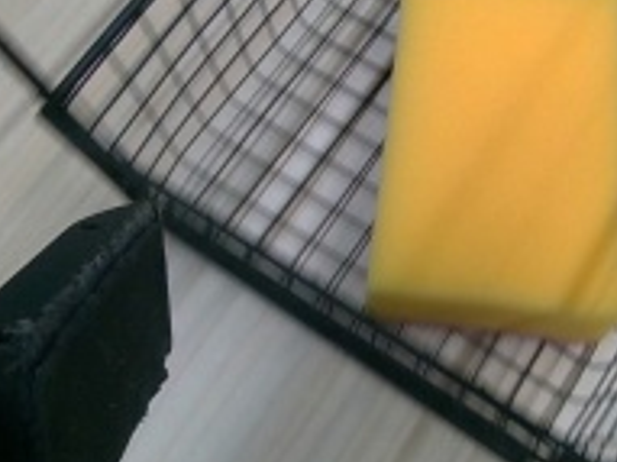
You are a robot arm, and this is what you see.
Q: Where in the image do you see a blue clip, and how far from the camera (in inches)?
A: I can't see the blue clip here.
Q: From this vantage point, how far off is the sponge @ (508, 147)?
A: Approximately 7.7 in.
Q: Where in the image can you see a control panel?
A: I can't answer that: there isn't a control panel in the photo.
